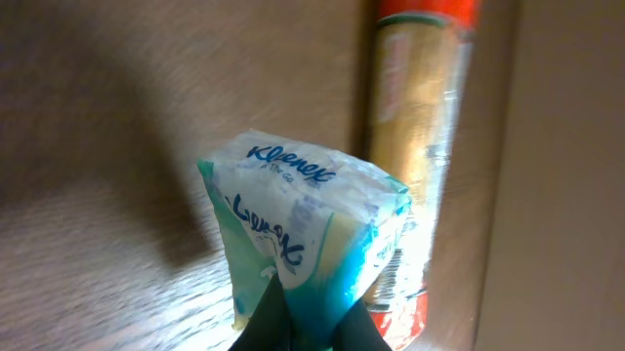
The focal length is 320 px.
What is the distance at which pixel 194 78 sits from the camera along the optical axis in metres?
0.12

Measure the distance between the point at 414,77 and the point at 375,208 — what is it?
0.15 meters

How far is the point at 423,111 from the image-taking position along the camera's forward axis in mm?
196

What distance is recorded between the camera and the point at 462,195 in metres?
0.42

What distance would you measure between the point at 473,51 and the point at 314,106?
303 mm

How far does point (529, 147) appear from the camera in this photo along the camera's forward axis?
550mm

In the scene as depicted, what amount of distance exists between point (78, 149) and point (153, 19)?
0.164ft

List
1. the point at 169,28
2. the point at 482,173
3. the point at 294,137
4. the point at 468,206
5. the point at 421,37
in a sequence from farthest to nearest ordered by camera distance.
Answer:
the point at 482,173
the point at 468,206
the point at 421,37
the point at 294,137
the point at 169,28

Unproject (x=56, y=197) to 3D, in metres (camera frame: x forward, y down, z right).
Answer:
(0.092, 0.007, -0.075)

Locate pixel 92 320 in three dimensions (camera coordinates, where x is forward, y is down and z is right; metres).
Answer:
(0.103, 0.048, -0.072)

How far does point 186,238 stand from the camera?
0.410 feet

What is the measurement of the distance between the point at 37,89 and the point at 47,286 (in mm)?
57

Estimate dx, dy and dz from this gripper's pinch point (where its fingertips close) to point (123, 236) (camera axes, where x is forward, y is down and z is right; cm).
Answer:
(1.3, -1.4, -6.3)

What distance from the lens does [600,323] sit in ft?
1.69

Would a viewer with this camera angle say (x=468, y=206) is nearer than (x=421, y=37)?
No

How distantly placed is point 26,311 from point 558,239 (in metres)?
0.68

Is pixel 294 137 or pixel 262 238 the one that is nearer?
pixel 262 238

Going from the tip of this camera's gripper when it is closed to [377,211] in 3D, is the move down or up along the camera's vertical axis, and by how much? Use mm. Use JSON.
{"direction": "up", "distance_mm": 27}

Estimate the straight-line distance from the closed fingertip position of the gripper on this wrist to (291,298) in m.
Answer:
0.03

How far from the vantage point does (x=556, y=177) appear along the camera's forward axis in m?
0.53

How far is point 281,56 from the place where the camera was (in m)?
0.15

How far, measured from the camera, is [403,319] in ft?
0.72

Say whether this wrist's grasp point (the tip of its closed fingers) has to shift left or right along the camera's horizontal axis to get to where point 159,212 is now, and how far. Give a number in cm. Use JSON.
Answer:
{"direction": "left", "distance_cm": 5.5}

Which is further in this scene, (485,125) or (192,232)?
(485,125)

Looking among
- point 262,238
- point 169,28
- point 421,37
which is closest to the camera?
point 262,238

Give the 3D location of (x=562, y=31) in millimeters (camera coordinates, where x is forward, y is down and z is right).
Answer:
(510, -232, 410)

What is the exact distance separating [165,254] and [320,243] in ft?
0.26
